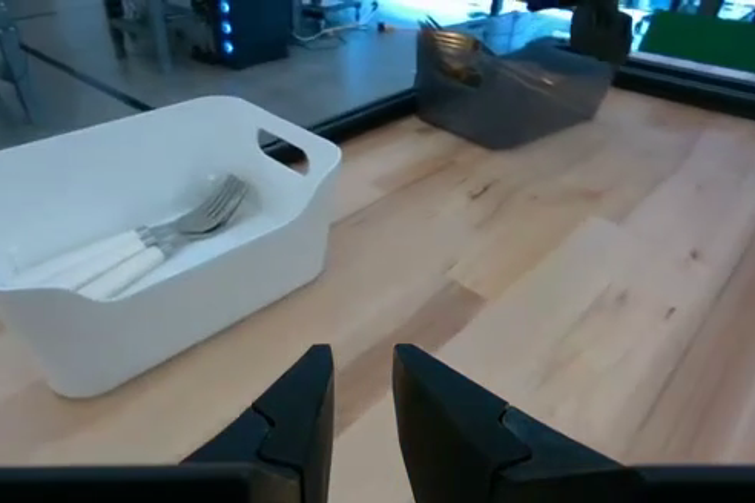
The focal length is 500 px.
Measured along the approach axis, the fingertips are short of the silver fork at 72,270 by 8.1 in.
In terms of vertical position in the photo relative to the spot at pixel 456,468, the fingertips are further up.
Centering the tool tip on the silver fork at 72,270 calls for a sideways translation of 6.6 in left.
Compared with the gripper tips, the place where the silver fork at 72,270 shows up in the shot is higher.
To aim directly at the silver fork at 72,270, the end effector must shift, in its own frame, down.
